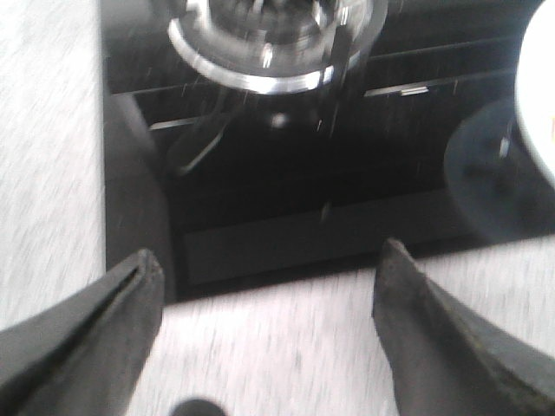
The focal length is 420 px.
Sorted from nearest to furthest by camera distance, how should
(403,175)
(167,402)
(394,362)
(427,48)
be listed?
1. (394,362)
2. (167,402)
3. (403,175)
4. (427,48)

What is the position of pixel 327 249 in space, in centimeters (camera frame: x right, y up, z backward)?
(3.2, -3.9, -27.8)

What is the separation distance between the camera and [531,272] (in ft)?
0.899

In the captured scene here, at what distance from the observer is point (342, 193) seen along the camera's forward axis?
29.6 centimetres

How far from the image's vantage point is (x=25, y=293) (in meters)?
0.265

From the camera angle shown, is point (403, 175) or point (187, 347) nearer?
point (187, 347)

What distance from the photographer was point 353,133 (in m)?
0.318

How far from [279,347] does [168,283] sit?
79mm

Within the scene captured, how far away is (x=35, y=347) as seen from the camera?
0.066 m

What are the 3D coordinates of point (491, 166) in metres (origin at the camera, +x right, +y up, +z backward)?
(0.152, 0.016, -0.305)

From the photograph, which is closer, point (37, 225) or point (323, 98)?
point (37, 225)

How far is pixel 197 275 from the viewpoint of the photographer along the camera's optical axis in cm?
27.0

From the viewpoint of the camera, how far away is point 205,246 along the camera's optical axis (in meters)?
0.278

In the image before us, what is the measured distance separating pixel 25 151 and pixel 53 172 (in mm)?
30

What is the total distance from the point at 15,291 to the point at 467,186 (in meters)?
0.304

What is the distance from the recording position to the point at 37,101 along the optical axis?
1.084ft

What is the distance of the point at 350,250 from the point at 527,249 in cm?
11.6

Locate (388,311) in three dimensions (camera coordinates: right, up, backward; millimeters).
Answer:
(28, -32, -110)

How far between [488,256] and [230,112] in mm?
207

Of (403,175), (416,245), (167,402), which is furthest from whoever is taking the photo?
(403,175)

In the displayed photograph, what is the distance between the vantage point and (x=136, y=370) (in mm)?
100

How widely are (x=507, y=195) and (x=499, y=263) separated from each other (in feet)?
0.163

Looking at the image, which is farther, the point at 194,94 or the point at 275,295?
the point at 194,94
